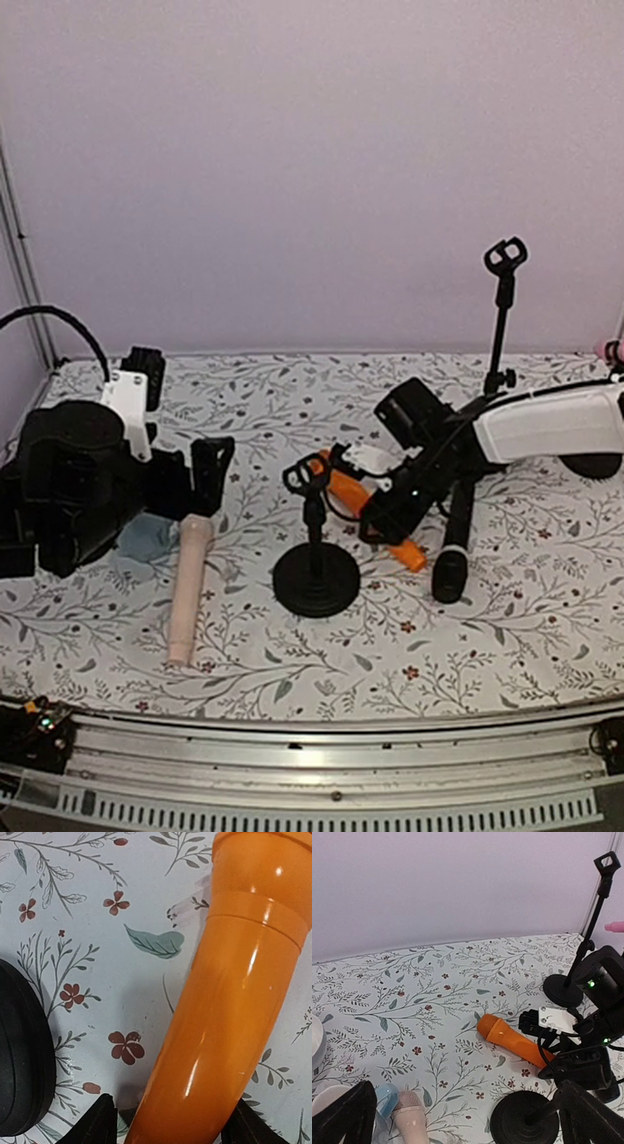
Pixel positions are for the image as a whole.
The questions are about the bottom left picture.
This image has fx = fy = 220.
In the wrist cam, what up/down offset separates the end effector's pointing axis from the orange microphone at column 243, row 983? Up by 6.2 centimetres
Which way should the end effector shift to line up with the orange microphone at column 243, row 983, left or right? Right
